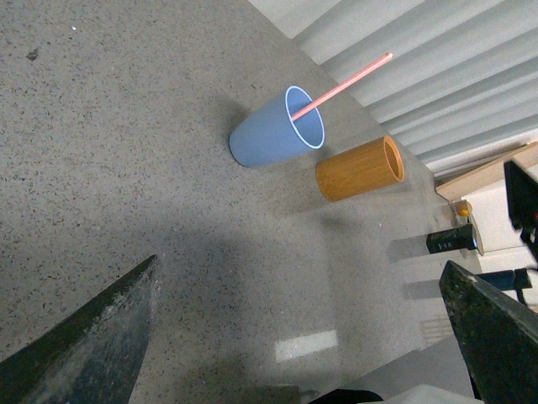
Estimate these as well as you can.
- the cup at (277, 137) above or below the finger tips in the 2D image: above
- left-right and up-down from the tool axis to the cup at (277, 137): right 1 centimeter, down 5 centimeters
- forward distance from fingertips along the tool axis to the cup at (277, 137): 28 centimeters
